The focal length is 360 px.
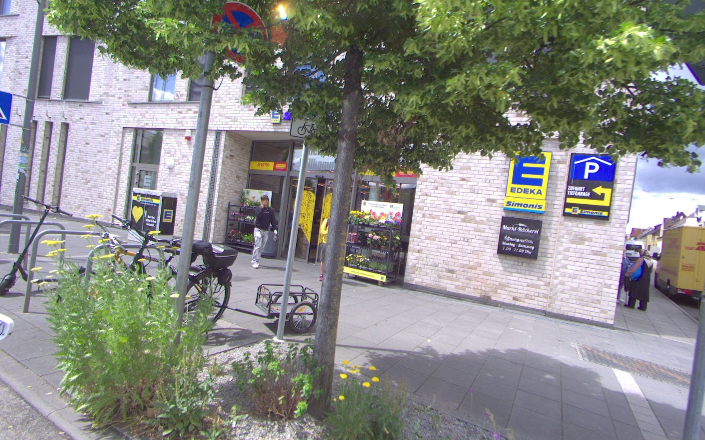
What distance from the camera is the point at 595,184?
7.20 meters

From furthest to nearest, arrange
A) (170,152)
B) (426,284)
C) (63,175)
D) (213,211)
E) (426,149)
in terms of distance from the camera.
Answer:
(63,175), (170,152), (213,211), (426,284), (426,149)

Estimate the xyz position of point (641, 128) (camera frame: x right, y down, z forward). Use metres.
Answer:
(1.70, -0.58, 2.14)

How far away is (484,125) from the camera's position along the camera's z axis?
2206 millimetres

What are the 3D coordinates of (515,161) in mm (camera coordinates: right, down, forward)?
(1049, -432, 2357)

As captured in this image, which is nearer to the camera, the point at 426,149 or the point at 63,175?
the point at 426,149

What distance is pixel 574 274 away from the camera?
7330mm

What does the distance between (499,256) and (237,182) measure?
27.9 ft

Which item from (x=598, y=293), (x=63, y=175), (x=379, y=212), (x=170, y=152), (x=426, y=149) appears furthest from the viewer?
(x=63, y=175)

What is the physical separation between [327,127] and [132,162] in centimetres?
1238

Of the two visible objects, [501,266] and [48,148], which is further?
[48,148]

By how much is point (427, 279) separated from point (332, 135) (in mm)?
5887

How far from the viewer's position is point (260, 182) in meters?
12.9

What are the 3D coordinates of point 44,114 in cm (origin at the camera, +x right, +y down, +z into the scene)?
(-1250, -451, 1466)

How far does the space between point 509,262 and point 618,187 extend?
247 centimetres

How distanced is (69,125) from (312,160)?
34.5 ft

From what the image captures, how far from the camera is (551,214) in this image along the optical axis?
24.9 ft

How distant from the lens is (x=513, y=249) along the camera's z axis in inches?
306

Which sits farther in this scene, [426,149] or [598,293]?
[598,293]

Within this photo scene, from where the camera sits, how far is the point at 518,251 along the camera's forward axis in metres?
7.73

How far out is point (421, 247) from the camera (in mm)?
8707

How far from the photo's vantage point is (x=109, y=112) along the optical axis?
44.9 ft

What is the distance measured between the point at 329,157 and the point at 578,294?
20.7ft
